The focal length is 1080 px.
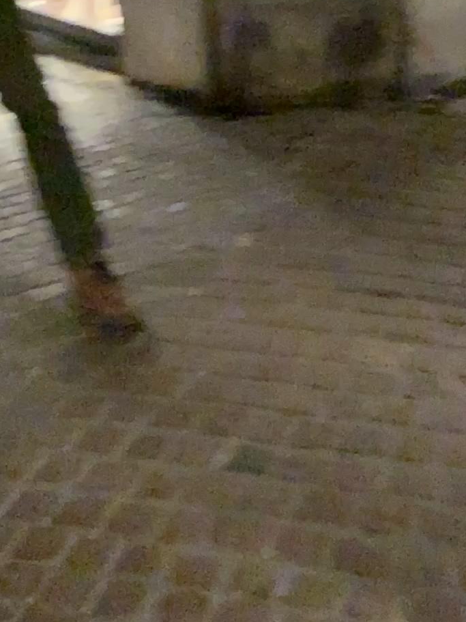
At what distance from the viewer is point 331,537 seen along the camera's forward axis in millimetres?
1942

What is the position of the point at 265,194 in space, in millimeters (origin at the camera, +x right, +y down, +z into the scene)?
(102, -366, 3368)

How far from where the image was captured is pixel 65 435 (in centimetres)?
227

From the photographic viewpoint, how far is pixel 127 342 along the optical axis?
2.60m

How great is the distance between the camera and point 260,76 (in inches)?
162

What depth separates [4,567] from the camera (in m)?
1.92

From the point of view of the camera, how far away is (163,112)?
171 inches

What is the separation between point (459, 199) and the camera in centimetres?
322

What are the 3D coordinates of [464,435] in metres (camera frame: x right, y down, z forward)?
(0.47, 0.25, 2.18)

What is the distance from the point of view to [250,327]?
8.59 ft

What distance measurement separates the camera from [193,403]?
234 centimetres

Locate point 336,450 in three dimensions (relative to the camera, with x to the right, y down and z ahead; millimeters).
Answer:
(208, 279, 2169)
